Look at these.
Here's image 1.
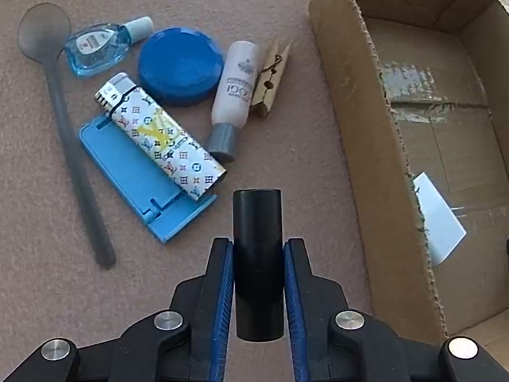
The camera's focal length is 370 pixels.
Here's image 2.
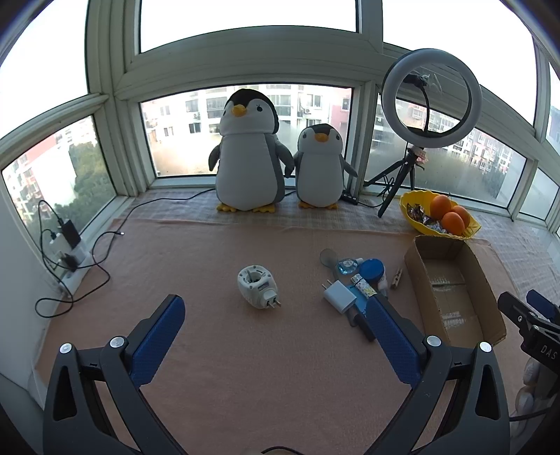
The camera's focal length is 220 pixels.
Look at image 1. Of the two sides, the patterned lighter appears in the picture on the left.
